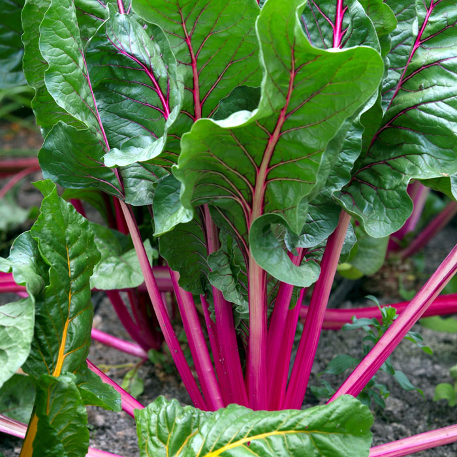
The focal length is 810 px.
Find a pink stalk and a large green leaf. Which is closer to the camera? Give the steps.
Pink stalk: at (162, 312), depth ≈ 89.2 cm
Large green leaf: at (255, 431), depth ≈ 72.7 cm
Compare the depths: 72.7 < 89.2
Closer: large green leaf
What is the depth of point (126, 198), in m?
0.874
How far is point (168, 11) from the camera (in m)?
0.750
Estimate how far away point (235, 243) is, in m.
0.849
